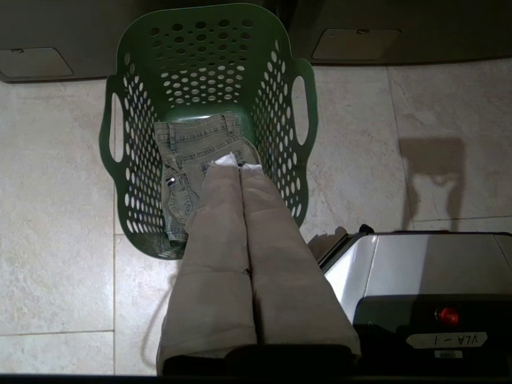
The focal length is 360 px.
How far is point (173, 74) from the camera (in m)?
0.709
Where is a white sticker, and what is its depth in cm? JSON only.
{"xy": [429, 340], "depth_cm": 49.2}
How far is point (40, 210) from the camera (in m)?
0.805
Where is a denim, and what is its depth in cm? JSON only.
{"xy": [194, 141], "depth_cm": 75.8}
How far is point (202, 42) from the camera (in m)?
0.635
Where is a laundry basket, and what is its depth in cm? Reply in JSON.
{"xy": [206, 64], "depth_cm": 69.2}
